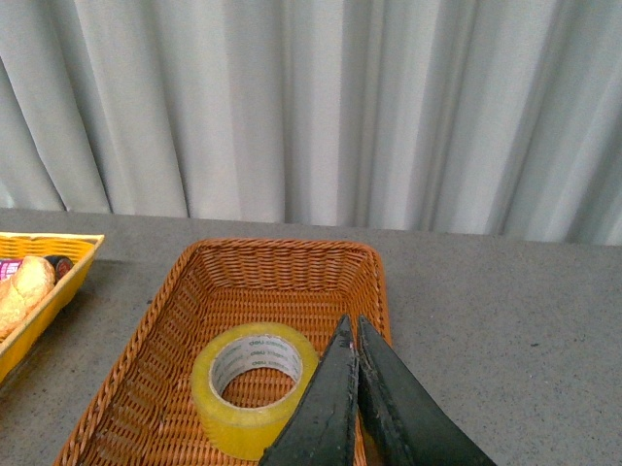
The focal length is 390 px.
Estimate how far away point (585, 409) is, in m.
0.369
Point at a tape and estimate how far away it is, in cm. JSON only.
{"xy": [238, 431], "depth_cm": 29.3}
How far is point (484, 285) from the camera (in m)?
0.528
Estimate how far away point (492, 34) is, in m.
0.507
